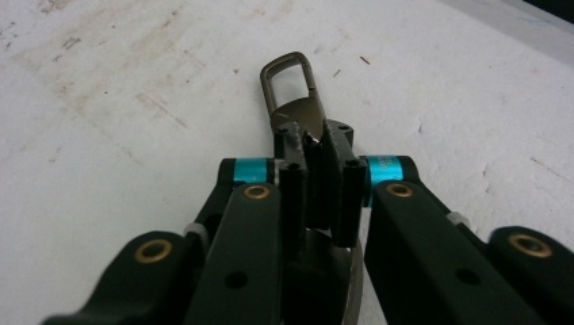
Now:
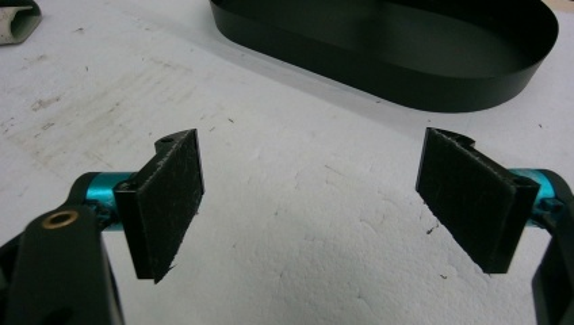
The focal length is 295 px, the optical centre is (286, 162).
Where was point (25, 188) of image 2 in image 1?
[57, 150]
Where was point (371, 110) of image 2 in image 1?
out of view
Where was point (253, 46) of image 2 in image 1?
out of view
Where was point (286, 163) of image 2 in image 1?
[466, 146]
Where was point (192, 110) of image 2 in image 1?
[298, 35]
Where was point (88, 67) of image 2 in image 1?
out of view
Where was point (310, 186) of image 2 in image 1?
[512, 192]
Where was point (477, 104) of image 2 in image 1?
out of view
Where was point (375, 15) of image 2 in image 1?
out of view
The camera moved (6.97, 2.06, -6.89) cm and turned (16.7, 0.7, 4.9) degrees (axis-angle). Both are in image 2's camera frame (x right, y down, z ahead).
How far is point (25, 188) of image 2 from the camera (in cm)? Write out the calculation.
Same point in image 1: (57, 150)
Lens distortion: small
Without the rotation = (57, 150) rotated by (-16.7, -0.7, -4.9) degrees = (45, 259)
Shift in y = 259 - 188 = 71 px
Pixels from centre = 259 - 162 = 97 px
Depth = (focal length * move down - pixels from centre * move ahead) / shift = (295 * 2.06 - 97 * (-6.89)) / 71 = (607.7 - (-668.33)) / 71 = 1276.03 / 71 = 18.0 cm
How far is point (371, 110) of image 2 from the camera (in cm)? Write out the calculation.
Same point in image 1: out of view, so can't triangulate
Depth by eye ≈ 20.5 cm
